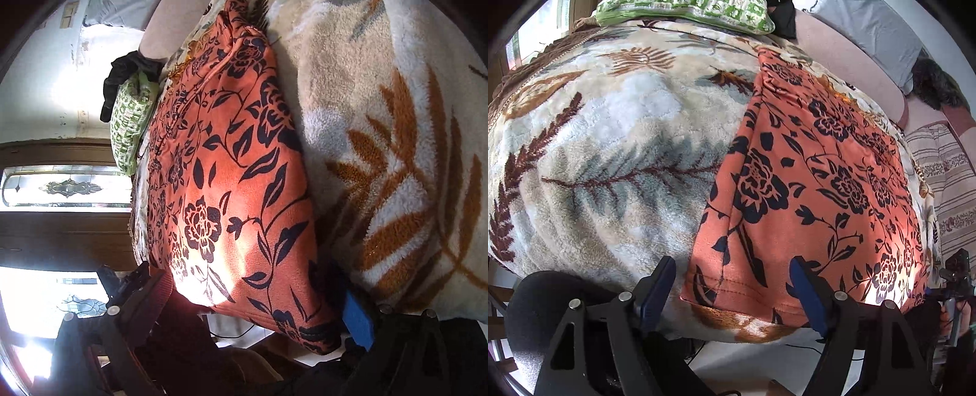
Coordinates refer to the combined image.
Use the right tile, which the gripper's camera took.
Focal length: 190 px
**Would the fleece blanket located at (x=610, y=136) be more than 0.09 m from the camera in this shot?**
Yes

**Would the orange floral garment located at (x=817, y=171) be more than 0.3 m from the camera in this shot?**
No

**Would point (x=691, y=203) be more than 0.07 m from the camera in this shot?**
Yes

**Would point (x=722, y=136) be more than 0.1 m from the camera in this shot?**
Yes

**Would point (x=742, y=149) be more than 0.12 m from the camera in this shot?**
Yes

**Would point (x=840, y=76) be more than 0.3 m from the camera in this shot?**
Yes

